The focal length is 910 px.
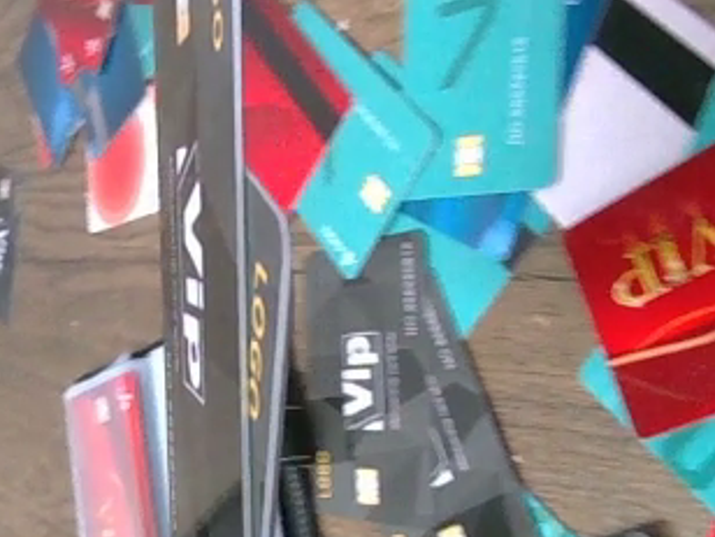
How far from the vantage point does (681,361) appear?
0.682 feet

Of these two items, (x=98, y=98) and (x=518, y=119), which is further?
(x=98, y=98)

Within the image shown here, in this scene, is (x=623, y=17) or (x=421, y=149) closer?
(x=623, y=17)

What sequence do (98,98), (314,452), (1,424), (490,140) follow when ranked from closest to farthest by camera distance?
(490,140), (314,452), (98,98), (1,424)

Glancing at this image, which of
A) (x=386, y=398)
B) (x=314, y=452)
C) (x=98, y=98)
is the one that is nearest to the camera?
(x=386, y=398)

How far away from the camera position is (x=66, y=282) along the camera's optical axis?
0.439m

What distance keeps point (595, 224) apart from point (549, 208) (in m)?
0.015

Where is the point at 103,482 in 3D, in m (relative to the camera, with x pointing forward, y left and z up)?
(0.371, 0.108, -0.091)

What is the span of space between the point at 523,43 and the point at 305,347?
0.385ft

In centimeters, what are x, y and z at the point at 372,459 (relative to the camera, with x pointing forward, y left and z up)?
(27.7, -0.4, -5.9)

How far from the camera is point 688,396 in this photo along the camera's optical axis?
0.676 ft

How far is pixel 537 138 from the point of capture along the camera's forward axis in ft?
0.793

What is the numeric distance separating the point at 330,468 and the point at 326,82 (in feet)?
0.410

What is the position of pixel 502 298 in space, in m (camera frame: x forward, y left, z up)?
(0.247, -0.038, -0.008)

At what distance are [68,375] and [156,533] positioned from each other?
0.406 ft

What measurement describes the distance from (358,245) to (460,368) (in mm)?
55

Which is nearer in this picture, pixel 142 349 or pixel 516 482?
pixel 516 482

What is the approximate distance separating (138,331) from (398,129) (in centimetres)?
16.7

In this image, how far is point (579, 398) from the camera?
228mm

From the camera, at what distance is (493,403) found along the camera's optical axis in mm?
246

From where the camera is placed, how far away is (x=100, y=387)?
1.240ft

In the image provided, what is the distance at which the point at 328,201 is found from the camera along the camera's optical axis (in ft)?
0.977

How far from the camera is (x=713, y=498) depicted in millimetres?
201
